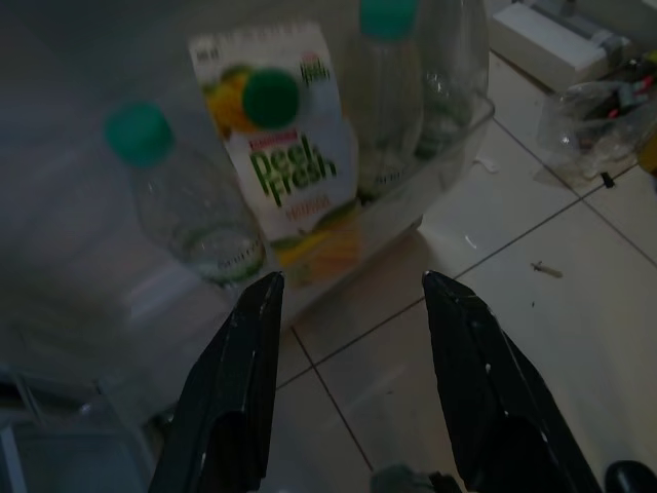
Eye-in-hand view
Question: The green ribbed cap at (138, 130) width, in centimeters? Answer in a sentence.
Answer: The real width of the green ribbed cap at (138, 130) is roughly 2.5 cm.

